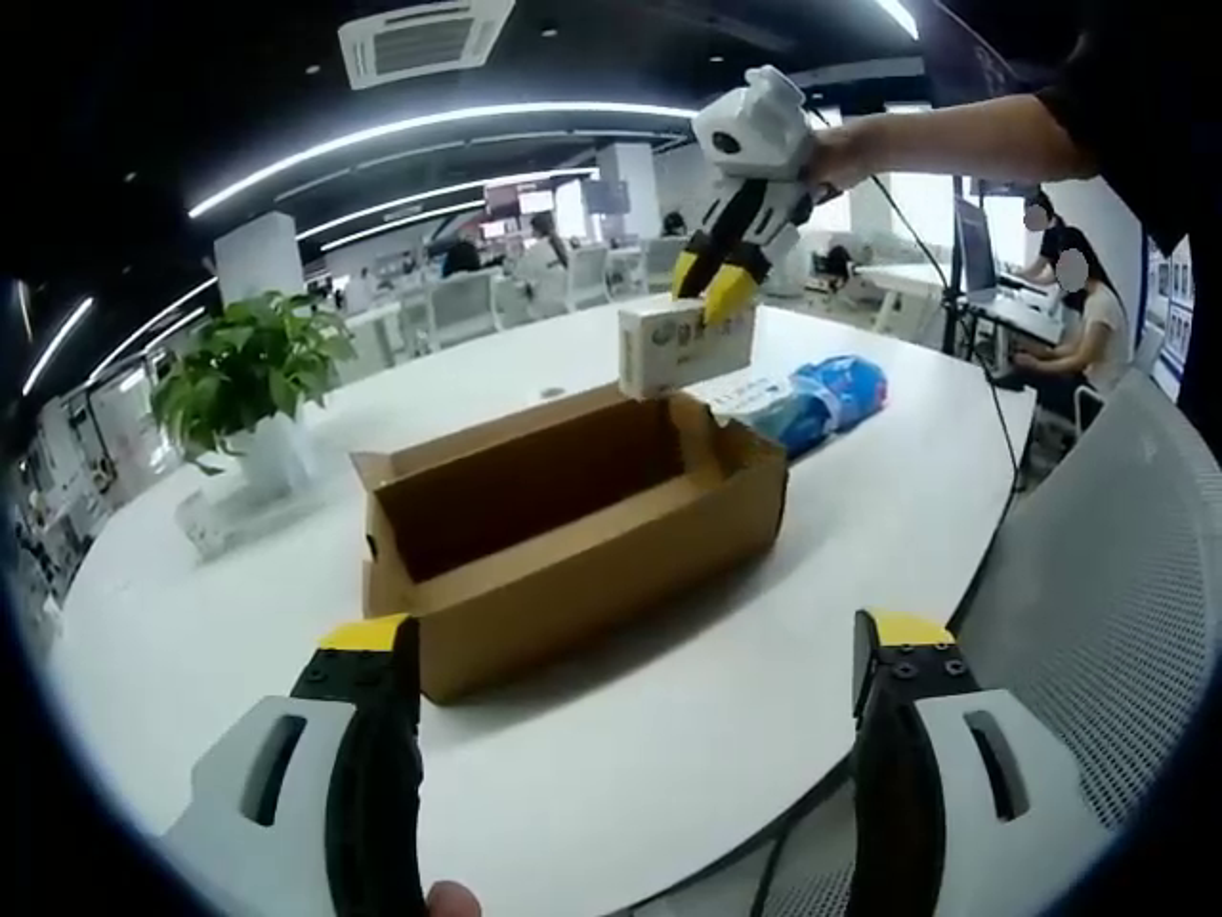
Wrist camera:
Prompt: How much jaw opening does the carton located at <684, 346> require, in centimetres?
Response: Approx. 6.2 cm.

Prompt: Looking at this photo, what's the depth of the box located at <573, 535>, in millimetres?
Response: Approx. 348 mm.

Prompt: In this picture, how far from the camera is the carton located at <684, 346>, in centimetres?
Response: Approx. 27.6 cm.

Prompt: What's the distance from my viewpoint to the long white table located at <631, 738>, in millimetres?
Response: Approx. 188 mm.

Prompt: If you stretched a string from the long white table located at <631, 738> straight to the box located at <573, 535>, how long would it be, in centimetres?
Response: Approx. 18.9 cm.

